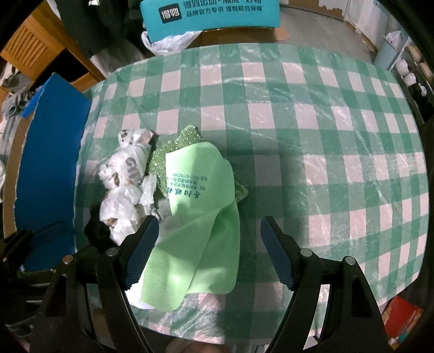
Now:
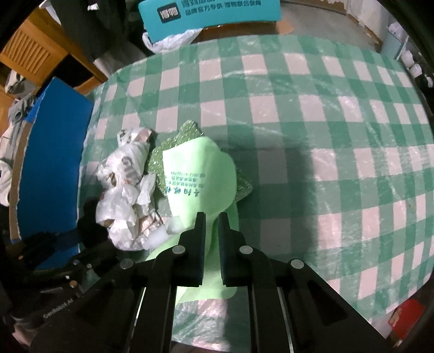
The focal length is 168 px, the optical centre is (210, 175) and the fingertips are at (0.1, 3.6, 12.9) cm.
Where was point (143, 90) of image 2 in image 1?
[144, 91]
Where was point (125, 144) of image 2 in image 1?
[128, 145]
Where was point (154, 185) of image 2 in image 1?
[155, 185]
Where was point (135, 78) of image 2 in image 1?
[136, 78]
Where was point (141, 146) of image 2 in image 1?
[144, 147]
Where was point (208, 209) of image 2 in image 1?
[208, 210]
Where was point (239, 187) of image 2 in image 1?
[236, 191]
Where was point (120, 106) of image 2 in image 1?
[120, 106]
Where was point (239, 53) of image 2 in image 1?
[239, 60]
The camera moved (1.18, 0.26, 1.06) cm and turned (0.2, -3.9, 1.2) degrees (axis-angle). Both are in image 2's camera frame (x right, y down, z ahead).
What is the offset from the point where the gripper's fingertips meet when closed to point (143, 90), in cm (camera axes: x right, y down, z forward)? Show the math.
In image 1: (144, 91)
Lens distortion: noticeable, but triangulation still works here
With the camera's turn undone = (144, 91) rotated by (-0.2, 3.9, -1.2) degrees = (155, 95)
Shift in x = 155 − 143 = 12 px
Pixels from centre = 155 − 210 = -55 px
Depth = (focal length × move right − pixels from centre × move ahead) / shift = (168 × 1.18 − (-55) × 1.06) / 12 = (198.24 − (-58.3)) / 12 = 256.54 / 12 = 21.4 cm
Right of the camera ≈ -9.9 cm
Down from the camera ≈ -12.8 cm
Offset = (right, down, depth) − fingertips = (-9.9, -12.8, 21.4) − (0.1, 3.6, 12.9) = (-10.0, -16.4, 8.5) cm
Between the fingers? no
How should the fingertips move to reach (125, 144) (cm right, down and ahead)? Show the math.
In image 1: (128, 145)
Lens distortion: noticeable, but triangulation still works here
With the camera's turn undone = (128, 145) rotated by (-0.2, 3.9, -1.2) degrees = (141, 148)
Shift in x = 141 − 125 = 16 px
Pixels from centre = 141 − 210 = -69 px
Depth = (focal length × move right − pixels from centre × move ahead) / shift = (168 × 1.18 − (-69) × 1.06) / 16 = (198.24 − (-73.14)) / 16 = 271.38 / 16 = 17.0 cm
Right of the camera ≈ -9.6 cm
Down from the camera ≈ -3.5 cm
Offset = (right, down, depth) − fingertips = (-9.6, -3.5, 17.0) − (0.1, 3.6, 12.9) = (-9.7, -7.1, 4.1) cm
Between the fingers? no
